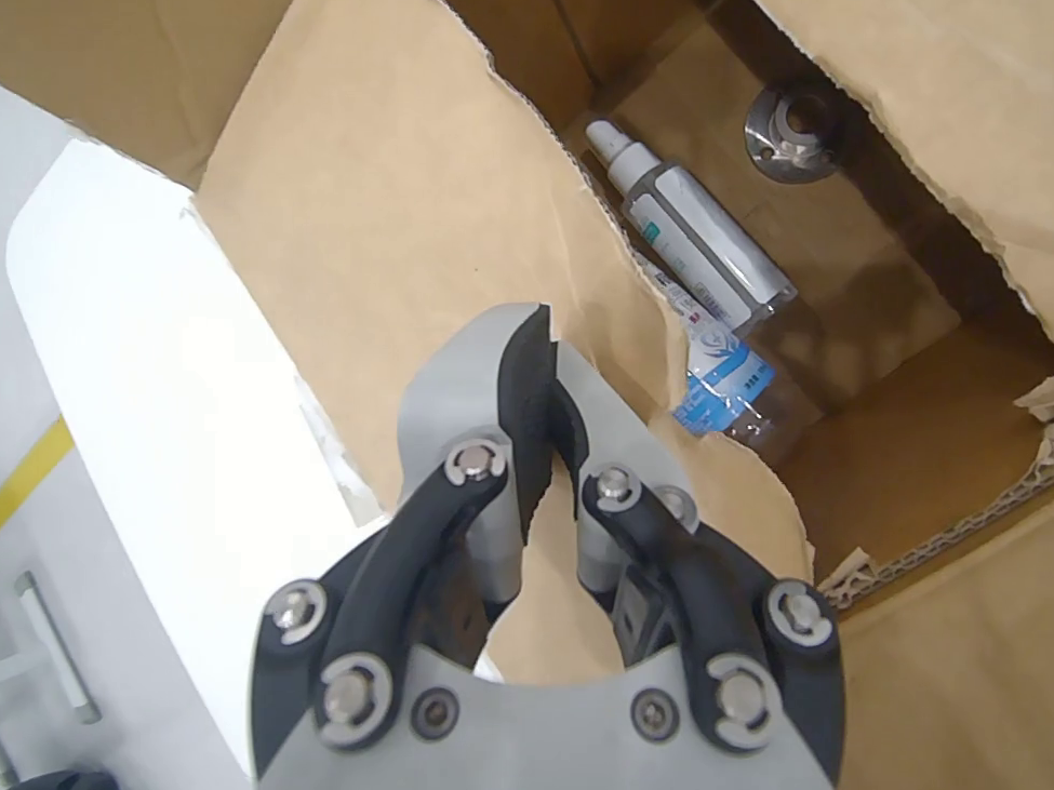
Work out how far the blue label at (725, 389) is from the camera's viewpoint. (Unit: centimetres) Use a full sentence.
The distance between the lens and the blue label at (725, 389) is 22.6 centimetres.
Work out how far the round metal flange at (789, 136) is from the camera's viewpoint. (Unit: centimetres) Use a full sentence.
The distance between the lens and the round metal flange at (789, 136) is 26.7 centimetres.
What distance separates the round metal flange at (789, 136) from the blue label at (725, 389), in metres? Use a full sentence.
In the real scene, the round metal flange at (789, 136) and the blue label at (725, 389) are separated by 0.144 metres, point to point.
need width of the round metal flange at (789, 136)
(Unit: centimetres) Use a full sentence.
In reality, the round metal flange at (789, 136) is 4.6 centimetres wide.
